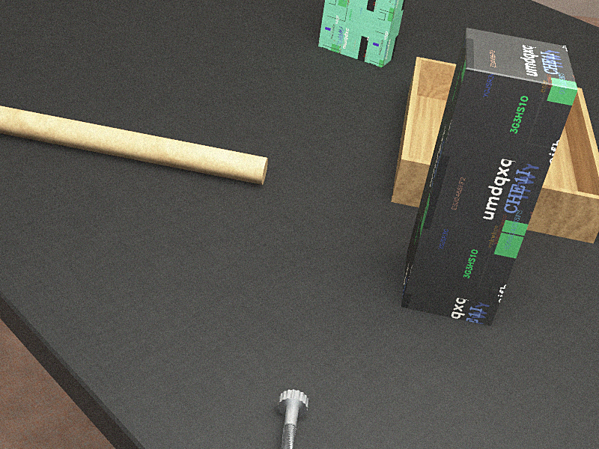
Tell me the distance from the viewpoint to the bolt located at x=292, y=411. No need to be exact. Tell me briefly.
About 0.49 metres.
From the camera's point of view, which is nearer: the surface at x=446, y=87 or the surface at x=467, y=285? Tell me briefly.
The surface at x=467, y=285 is nearer the lens.
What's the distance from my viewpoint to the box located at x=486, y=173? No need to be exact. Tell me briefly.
Around 0.53 metres.
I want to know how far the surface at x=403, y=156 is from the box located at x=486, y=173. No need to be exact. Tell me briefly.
Straight line: 0.18 metres.
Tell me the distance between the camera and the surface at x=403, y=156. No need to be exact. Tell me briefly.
0.70 metres or so.
